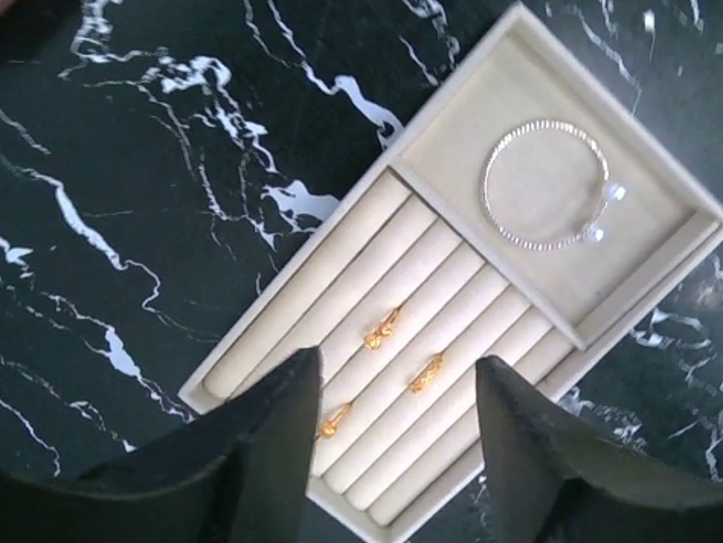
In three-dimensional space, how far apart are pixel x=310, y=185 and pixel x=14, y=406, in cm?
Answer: Around 20.0cm
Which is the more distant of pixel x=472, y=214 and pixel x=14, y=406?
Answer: Pixel x=14, y=406
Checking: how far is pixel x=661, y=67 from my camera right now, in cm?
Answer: Around 25.9cm
